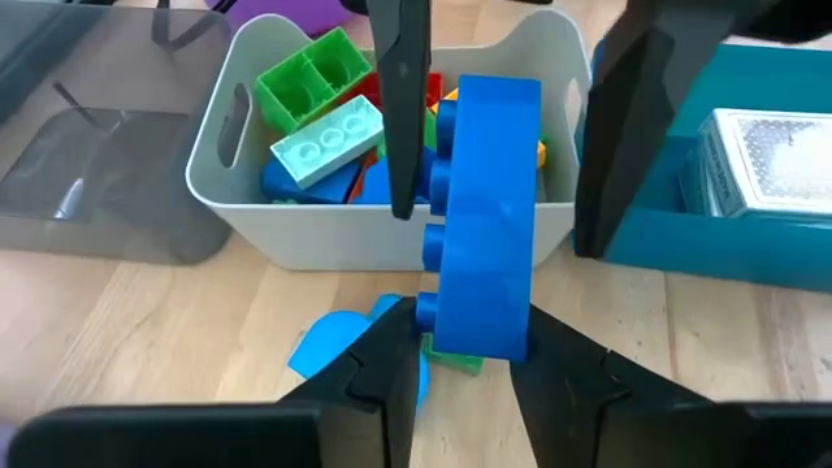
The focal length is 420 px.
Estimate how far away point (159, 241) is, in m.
0.229
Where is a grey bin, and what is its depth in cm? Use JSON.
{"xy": [111, 66], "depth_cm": 28.9}
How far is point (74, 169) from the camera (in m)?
0.301
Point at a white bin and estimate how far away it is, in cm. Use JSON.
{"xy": [310, 235], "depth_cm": 20.7}
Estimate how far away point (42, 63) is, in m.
0.292
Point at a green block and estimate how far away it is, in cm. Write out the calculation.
Location: (302, 86)
Endpoints: (262, 112), (358, 52)
Span in the image = √((358 - 262)² + (112 - 52)²) = 113 px
Actual span ≈ 6.7 cm
Distance = focal length · actual span / span in the image = 420 · 6.7 / 113 = 24.9 cm
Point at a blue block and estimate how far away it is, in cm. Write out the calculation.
Location: (477, 251)
Endpoints: (470, 355), (487, 77)
Span in the image = √((487 - 470)² + (355 - 77)²) = 279 px
Actual span ≈ 6.5 cm
Distance = focal length · actual span / span in the image = 420 · 6.5 / 279 = 9.8 cm
